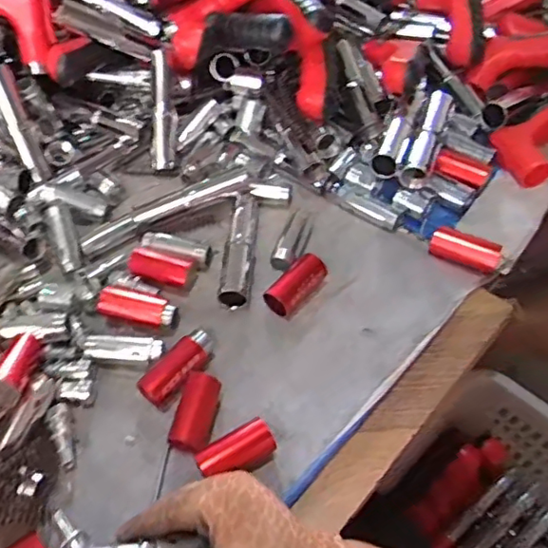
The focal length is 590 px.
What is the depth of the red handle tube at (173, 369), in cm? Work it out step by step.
Edge pixels: (145, 399), (209, 336)
True span ≈ 7.9 cm
Span in pixels = √((209 - 145)² + (399 - 336)²) = 90 px
Distance = focal length · true span / span in pixels = 590 · 7.9 / 90 = 51.8 cm
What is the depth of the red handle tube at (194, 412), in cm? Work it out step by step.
Edge pixels: (208, 373), (184, 452)
True span ≈ 6.8 cm
Span in pixels = √((208 - 184)² + (452 - 373)²) = 83 px
Distance = focal length · true span / span in pixels = 590 · 6.8 / 83 = 48.3 cm
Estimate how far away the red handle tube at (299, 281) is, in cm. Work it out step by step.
Edge pixels: (321, 260), (271, 311)
True span ≈ 6.8 cm
Span in pixels = √((321 - 271)² + (311 - 260)²) = 71 px
Distance = focal length · true span / span in pixels = 590 · 6.8 / 71 = 56.5 cm
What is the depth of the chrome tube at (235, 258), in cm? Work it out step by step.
Edge pixels: (247, 192), (232, 309)
True span ≈ 11.8 cm
Span in pixels = √((247 - 232)² + (309 - 192)²) = 118 px
Distance = focal length · true span / span in pixels = 590 · 11.8 / 118 = 59.0 cm
